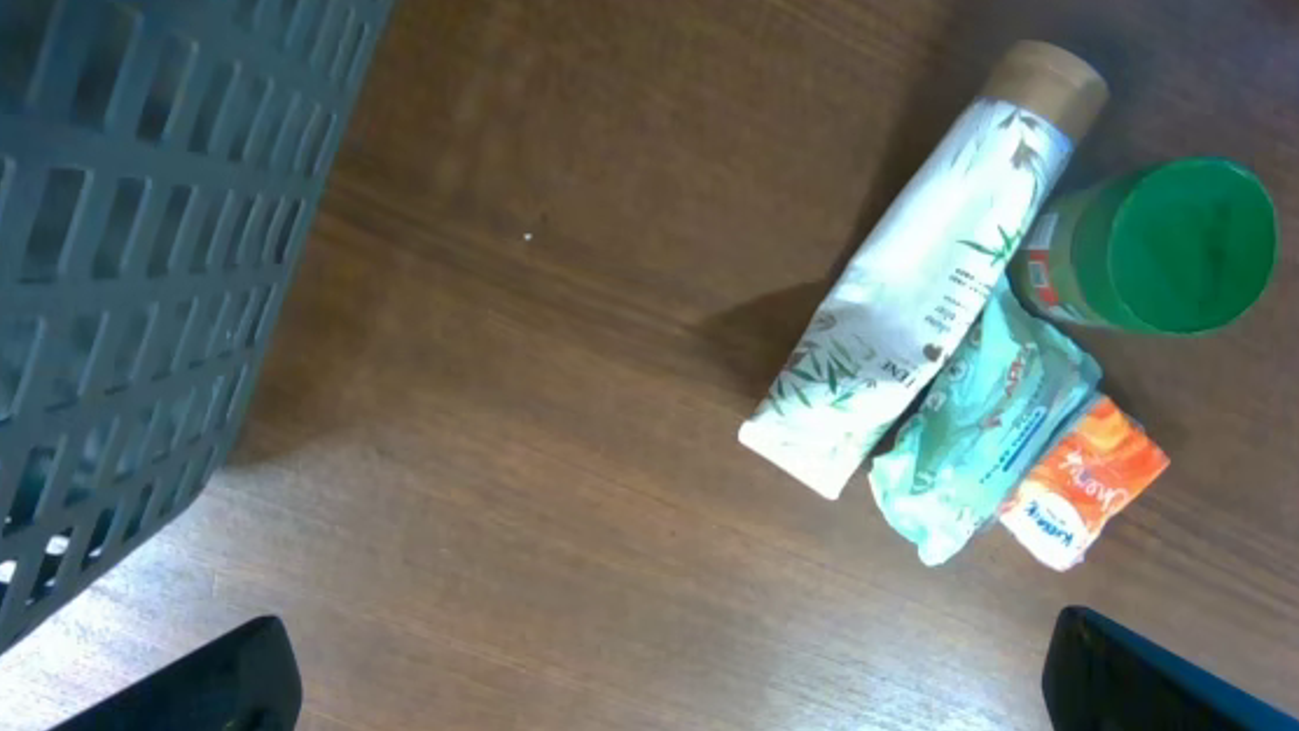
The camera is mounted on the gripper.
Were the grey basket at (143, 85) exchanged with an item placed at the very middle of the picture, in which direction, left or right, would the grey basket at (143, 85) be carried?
right

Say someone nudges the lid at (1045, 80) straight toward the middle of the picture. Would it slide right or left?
left

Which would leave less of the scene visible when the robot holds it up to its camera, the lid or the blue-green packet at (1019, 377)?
the blue-green packet

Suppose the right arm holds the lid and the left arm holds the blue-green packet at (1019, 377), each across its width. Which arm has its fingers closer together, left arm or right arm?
right arm

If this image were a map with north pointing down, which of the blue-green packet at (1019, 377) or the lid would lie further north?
the blue-green packet

